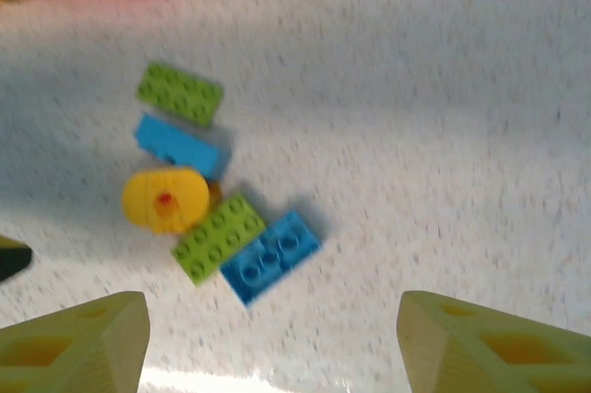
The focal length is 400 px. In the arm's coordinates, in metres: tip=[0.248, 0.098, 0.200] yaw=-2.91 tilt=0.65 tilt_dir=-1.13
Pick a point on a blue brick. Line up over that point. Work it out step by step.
Blue brick: at (288, 242)
Going straight down, the gripper lands at: (316, 260)
Gap right in the picture ≈ -0.016 m
Gap up in the picture ≈ 0.013 m
Picture right, in the arm's axes = (cos(yaw), sin(yaw)) = (cos(-2.91), sin(-2.91)) = (-0.973, -0.230)
Picture up, in the arm's axes = (-sin(yaw), cos(yaw)) = (0.230, -0.973)
Move = gap right · picture right + gap up · picture up = -0.016 · (-0.973, -0.230) + 0.013 · (0.230, -0.973) = (0.019, -0.009) m
New position = tip + move = (0.248, 0.098) + (0.019, -0.009) = (0.267, 0.089) m
Length of the move = √(0.019² + (-0.009)²) = 0.021 m
Lined up to begin with (within 0.02 m)? 0.021 ≥ 0.02, so no
